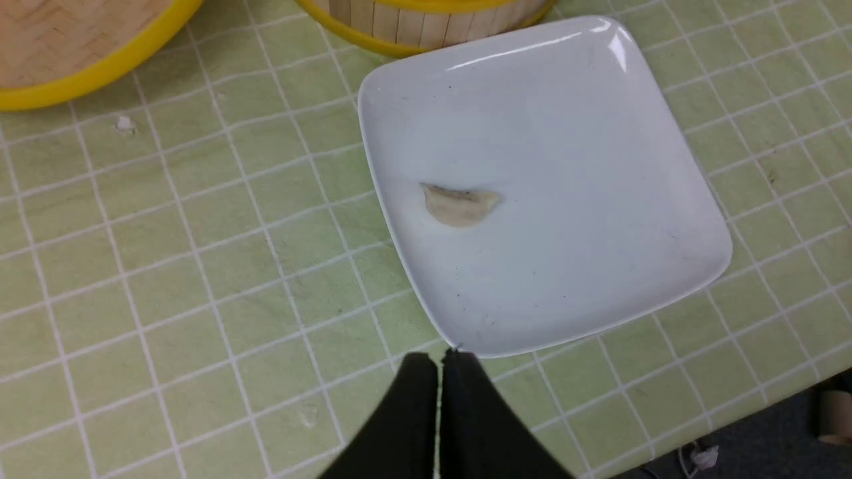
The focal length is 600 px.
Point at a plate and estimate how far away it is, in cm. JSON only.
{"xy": [586, 199], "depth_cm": 44.4}
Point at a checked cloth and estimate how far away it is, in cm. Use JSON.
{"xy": [199, 267], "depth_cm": 40.4}
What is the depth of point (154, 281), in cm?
39.8
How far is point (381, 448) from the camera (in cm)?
8.0
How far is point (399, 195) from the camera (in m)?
0.428
